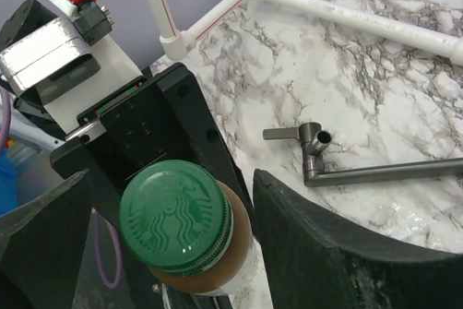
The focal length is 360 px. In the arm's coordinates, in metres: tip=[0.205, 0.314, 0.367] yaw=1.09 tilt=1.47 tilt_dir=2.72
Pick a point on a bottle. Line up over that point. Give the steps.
Bottle: at (185, 224)
Where the gripper would land: (171, 178)
Error right in the image: about 0.012 m
Error up in the image: about -0.025 m
Image right, in the arm's axes = (cos(yaw), sin(yaw)) = (cos(1.09), sin(1.09)) = (0.462, 0.887)
Image up, in the arm's axes = (-sin(yaw), cos(yaw)) = (-0.887, 0.462)
Move = error right * image right + error up * image up = 0.012 * (0.462, 0.887) + (-0.025) * (-0.887, 0.462) = (0.028, -0.001) m
New position = tip + move = (0.205, 0.314) + (0.028, -0.001) = (0.233, 0.313) m
Distance to move = sqrt(0.028^2 + (-0.001)^2) = 0.028 m
Lined up before the move (within 0.02 m)? 0.028 >= 0.02, so no
